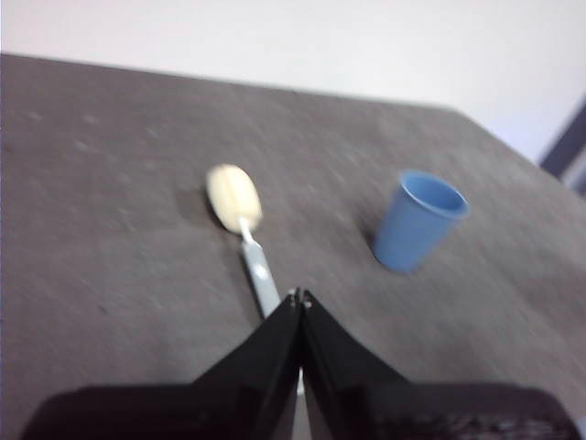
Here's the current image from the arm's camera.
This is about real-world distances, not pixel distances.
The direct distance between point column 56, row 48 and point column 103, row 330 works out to 0.528 metres.
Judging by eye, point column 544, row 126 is 1.345 metres from the camera.
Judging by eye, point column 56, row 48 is 0.652 metres from the camera.
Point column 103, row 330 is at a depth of 0.334 metres.
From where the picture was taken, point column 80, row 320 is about 0.334 metres away.
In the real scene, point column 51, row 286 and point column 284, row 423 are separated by 0.322 metres, point to point.
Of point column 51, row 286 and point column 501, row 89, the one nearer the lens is point column 51, row 286.
